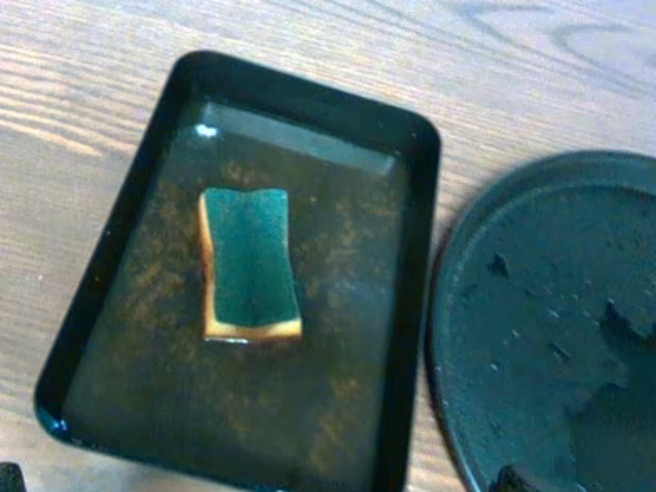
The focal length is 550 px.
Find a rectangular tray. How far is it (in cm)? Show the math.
Location: (271, 417)
Edges: (103, 237), (423, 324)
Span in pixels = √((423 − 103)² + (324 − 237)²) = 332 px
Actual span ≈ 19.1 cm
Distance from the camera = focal length × actual span / span in pixels = 550 × 19.1 / 332 = 31.6 cm
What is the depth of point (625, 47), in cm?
51.2
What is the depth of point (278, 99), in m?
0.39
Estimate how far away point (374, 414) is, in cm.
31.7
